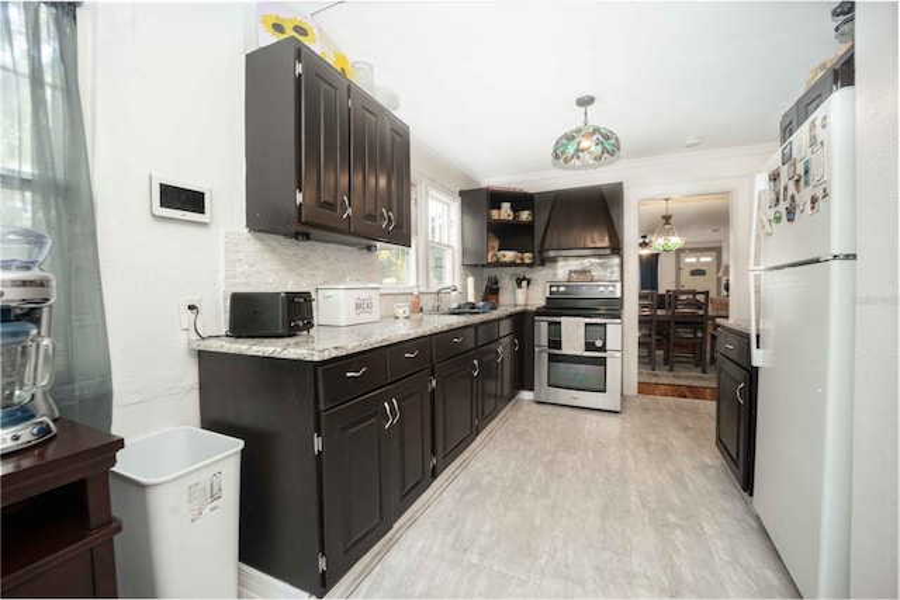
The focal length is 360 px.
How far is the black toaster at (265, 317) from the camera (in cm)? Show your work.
Opposite edges: (228, 314), (314, 314)
True span ≈ 36.1 cm
Span in pixels = 314 - 228 = 86 px
Distance from the camera = focal length · true span / span in pixels = 360 · 36.1 / 86 = 151.1 cm
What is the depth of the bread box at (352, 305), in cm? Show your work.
Opposite edges: (315, 306), (380, 304)
True span ≈ 36.3 cm
Span in pixels = √((380 - 315)² + (306 - 304)²) = 65 px
Distance from the camera = focal length · true span / span in pixels = 360 · 36.3 / 65 = 201.0 cm
